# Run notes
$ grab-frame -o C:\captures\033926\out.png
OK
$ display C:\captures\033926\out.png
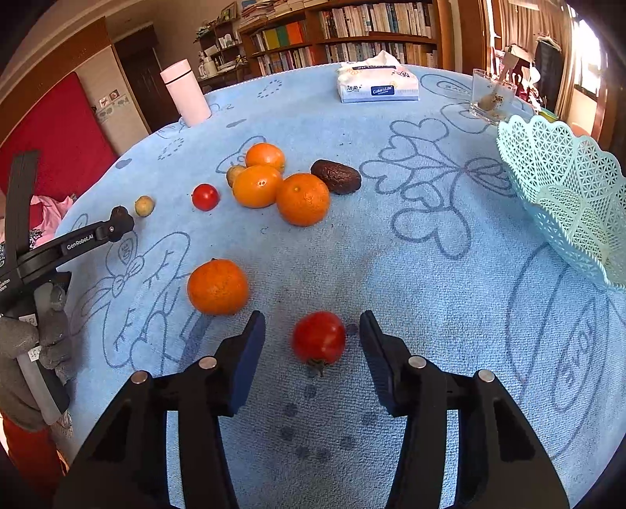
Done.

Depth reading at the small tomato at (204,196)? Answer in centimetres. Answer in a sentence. The estimated depth of the small tomato at (204,196) from the camera is 21cm.
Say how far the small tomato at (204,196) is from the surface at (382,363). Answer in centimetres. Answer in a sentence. distance from the small tomato at (204,196) to the surface at (382,363) is roughly 20cm
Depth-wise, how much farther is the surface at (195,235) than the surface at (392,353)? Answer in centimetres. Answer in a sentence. Depth-wise, the surface at (195,235) exceeds the surface at (392,353) by 12cm.
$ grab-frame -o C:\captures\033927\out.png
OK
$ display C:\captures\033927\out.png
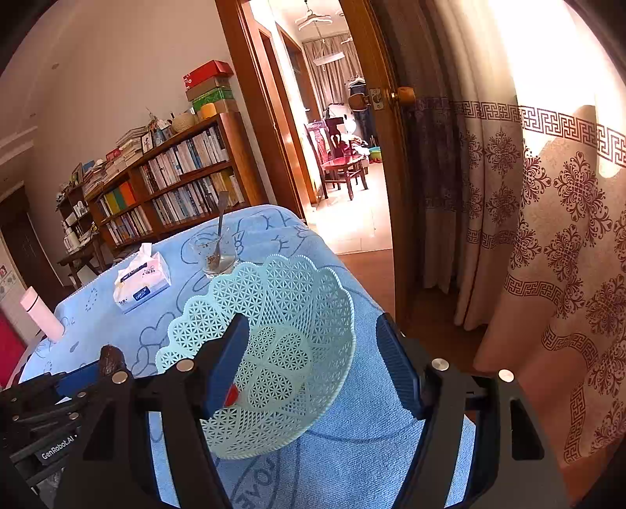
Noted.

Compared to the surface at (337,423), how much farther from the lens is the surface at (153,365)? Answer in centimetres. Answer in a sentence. Subtracting the depth of the surface at (337,423) from that of the surface at (153,365) gives 9cm.
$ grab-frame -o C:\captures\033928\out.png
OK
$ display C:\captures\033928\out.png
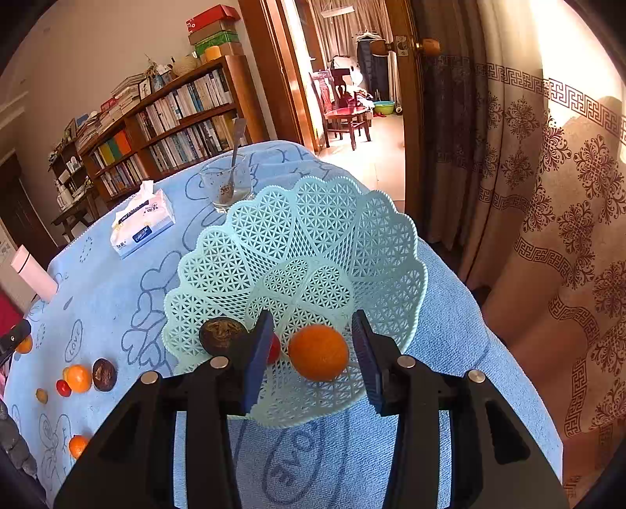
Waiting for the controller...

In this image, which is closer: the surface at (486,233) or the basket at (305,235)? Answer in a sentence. Weighing the surface at (486,233) against the basket at (305,235) for camera distance, the nearer is the basket at (305,235).
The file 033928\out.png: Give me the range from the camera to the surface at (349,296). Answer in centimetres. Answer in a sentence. Along the camera's viewing axis, the surface at (349,296) is 20cm out.
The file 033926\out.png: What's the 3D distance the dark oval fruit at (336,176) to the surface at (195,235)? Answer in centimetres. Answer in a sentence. The dark oval fruit at (336,176) and the surface at (195,235) sit about 13cm from each other.
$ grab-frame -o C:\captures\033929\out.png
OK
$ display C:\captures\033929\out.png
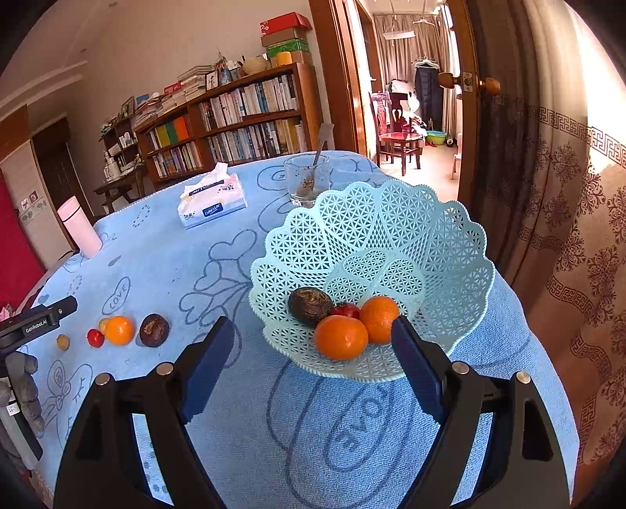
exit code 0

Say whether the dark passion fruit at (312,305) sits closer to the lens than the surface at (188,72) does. yes
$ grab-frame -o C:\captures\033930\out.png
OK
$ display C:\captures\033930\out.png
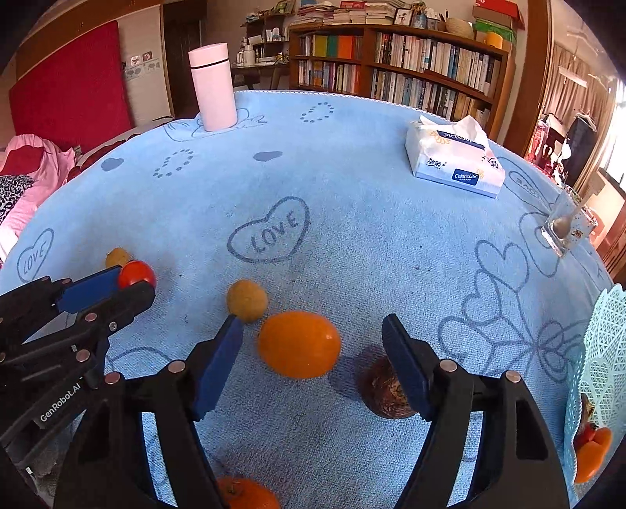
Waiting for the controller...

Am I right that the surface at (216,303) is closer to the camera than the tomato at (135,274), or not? no
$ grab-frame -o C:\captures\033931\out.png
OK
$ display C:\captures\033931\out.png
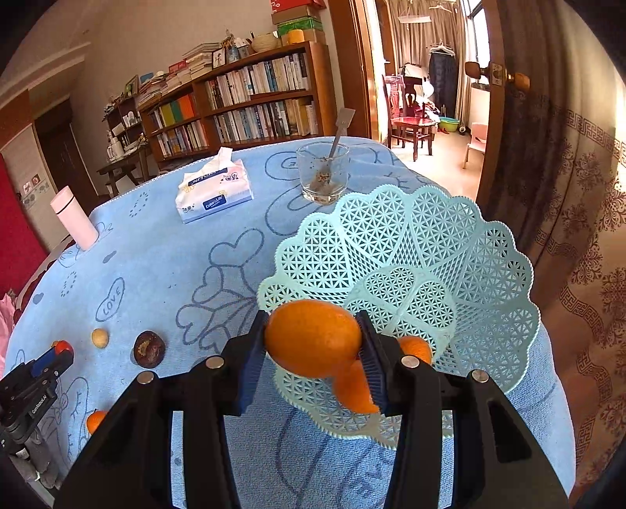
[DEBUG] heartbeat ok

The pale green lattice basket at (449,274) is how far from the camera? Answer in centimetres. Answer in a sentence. The z-distance from the camera to the pale green lattice basket at (449,274) is 20cm.
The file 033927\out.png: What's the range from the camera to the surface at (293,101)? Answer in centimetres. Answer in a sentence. The surface at (293,101) sits 218cm from the camera.
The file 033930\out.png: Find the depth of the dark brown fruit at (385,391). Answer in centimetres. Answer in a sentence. Seen from the camera, the dark brown fruit at (385,391) lies at a depth of 10cm.
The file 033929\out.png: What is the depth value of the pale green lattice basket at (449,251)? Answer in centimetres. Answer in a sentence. The pale green lattice basket at (449,251) has a depth from the camera of 21cm.
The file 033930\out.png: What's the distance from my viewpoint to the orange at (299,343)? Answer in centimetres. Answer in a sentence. As far as I can tell, the orange at (299,343) is 11cm from the camera.
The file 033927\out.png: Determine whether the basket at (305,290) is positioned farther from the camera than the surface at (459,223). no
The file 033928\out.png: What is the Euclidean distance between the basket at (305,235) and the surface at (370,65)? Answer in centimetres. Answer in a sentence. The actual distance between the basket at (305,235) and the surface at (370,65) is close to 457cm.
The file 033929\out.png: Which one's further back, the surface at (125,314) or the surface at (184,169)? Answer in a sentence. Of the surface at (125,314) and the surface at (184,169), the camera is farther from the surface at (184,169).
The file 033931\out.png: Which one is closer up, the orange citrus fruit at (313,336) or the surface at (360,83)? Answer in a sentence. Of the orange citrus fruit at (313,336) and the surface at (360,83), nearest the camera position is the orange citrus fruit at (313,336).
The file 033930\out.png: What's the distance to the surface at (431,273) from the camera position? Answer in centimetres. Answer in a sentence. The surface at (431,273) is at a depth of 17cm.
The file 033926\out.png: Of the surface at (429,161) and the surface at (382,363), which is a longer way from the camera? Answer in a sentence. Comparing the surface at (382,363) and the surface at (429,161), the more distant object is the surface at (429,161).
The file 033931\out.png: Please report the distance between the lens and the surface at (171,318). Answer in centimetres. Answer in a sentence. The surface at (171,318) has a depth from the camera of 23cm.
